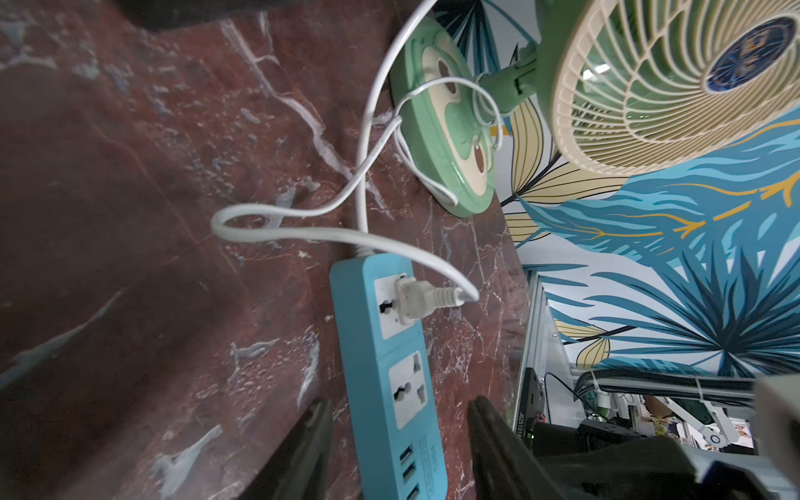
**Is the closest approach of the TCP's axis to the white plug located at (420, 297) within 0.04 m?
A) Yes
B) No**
A)

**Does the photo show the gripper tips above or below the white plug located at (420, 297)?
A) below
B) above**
A)

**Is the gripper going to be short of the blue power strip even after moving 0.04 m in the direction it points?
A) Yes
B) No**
A)

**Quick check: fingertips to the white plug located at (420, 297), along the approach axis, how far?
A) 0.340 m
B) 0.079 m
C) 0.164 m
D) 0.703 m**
B)

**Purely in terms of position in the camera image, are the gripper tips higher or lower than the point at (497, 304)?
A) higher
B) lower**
B)

